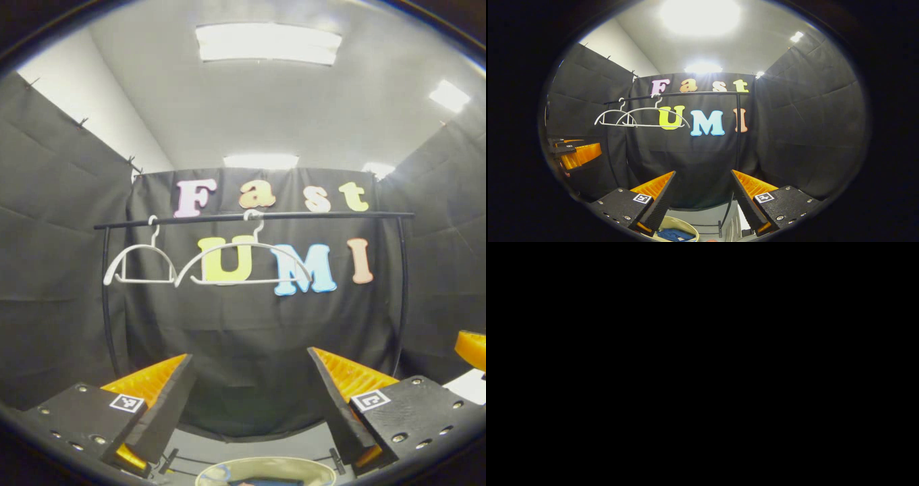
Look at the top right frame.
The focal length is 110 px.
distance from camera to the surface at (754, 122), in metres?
Roughly 1.128 m.
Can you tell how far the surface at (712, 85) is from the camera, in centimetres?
Roughly 127.3 cm.
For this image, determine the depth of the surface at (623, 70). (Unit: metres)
Roughly 1.012 m.
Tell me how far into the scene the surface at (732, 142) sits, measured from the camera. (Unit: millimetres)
Roughly 1089 mm.
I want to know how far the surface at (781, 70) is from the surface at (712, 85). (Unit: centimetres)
Roughly 83.5 cm.
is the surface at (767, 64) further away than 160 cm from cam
Yes.
